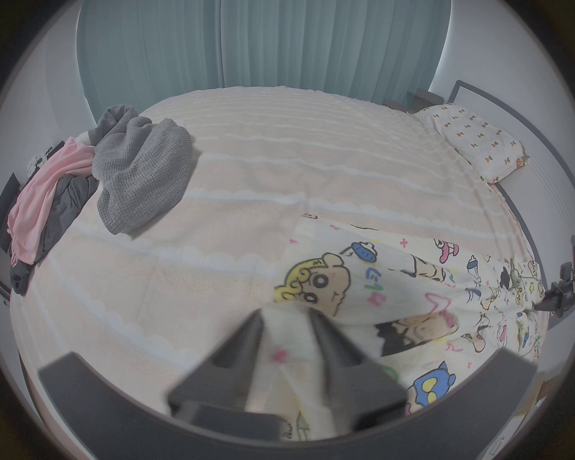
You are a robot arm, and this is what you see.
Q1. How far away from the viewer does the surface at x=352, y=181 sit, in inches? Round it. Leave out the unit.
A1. 8

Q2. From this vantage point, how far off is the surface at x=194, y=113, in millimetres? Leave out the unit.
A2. 366

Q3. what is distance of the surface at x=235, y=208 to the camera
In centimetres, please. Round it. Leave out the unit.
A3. 15

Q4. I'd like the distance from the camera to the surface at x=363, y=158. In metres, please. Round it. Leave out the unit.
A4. 0.23

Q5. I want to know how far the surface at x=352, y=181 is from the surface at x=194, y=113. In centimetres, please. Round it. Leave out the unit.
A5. 50

